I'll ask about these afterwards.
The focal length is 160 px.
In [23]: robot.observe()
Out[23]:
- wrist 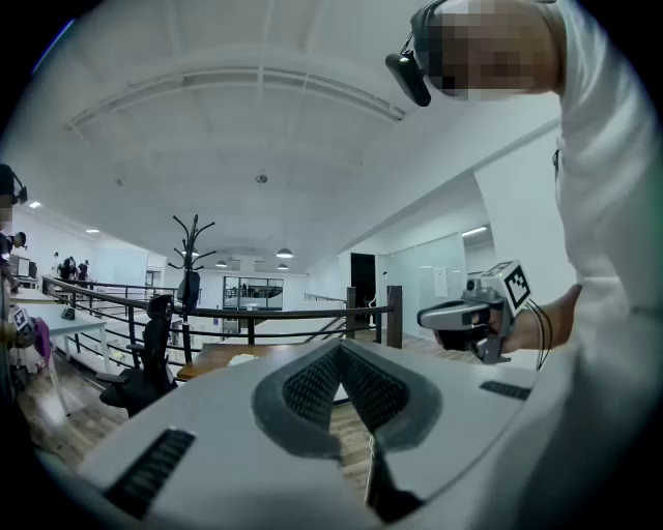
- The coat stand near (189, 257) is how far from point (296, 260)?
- 21.0ft.
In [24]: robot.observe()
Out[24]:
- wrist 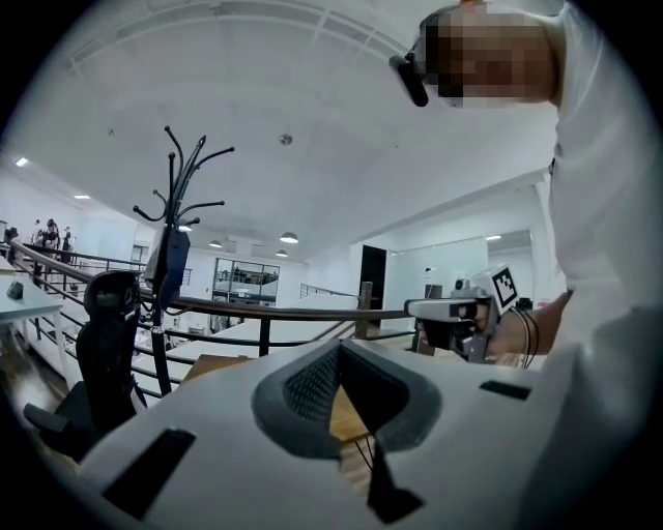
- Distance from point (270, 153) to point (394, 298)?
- 15.6ft.
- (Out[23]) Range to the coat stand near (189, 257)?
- 2.8ft.
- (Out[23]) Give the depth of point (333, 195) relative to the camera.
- 12.1ft.
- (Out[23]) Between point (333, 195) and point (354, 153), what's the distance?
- 4.1ft.
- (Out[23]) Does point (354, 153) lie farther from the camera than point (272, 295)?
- No.
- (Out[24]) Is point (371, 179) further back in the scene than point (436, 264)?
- No.
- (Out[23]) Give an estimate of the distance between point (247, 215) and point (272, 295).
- 13.7ft.
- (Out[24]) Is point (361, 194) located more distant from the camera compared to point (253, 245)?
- No.
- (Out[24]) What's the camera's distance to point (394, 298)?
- 14.5ft.
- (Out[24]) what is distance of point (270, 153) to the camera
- 8.5ft.
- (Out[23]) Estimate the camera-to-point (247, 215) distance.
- 14.3ft.
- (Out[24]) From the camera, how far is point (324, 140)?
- 7.5ft.
